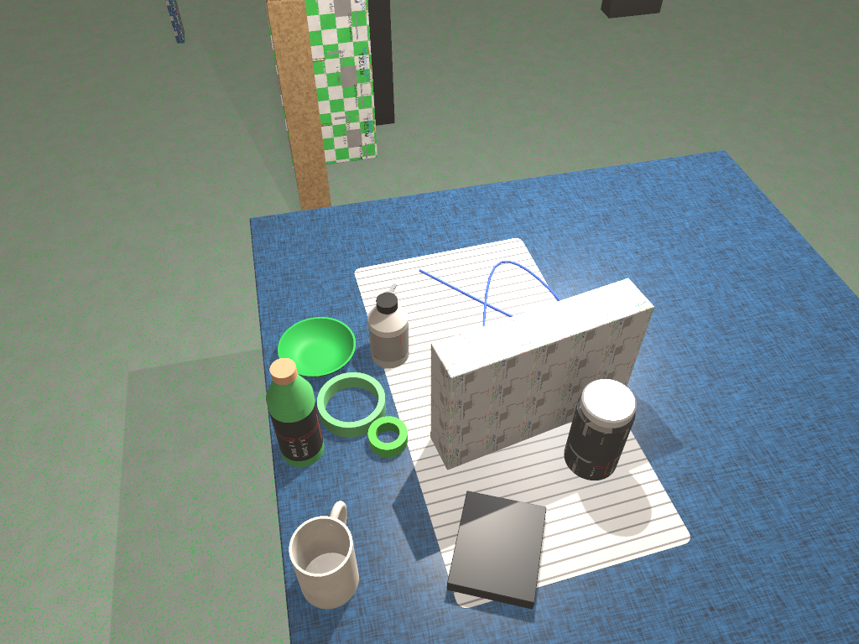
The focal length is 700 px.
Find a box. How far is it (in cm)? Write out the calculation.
Location: (497, 549)
Opposite edges: (489, 599), (510, 500)
Span in pixels = √((510 - 489)² + (599 - 500)²) = 101 px
True span ≈ 12.2 cm
Distance = focal length · true span / span in pixels = 700 · 12.2 / 101 = 84.6 cm
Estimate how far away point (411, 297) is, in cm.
112.4
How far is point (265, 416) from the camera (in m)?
2.020
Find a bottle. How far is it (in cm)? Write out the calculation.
Location: (388, 332)
Opposite edges: (369, 331), (408, 329)
Span in pixels = √((408 - 369)² + (331 - 329)²) = 39 px
True span ≈ 5.4 cm
Distance = focal length · true span / span in pixels = 700 · 5.4 / 39 = 96.9 cm
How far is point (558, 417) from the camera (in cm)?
93.5
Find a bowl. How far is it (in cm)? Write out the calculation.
Location: (318, 345)
Opposite edges: (278, 347), (355, 347)
Span in pixels = 355 - 278 = 77 px
True span ≈ 11.3 cm
Distance = focal length · true span / span in pixels = 700 · 11.3 / 77 = 102.7 cm
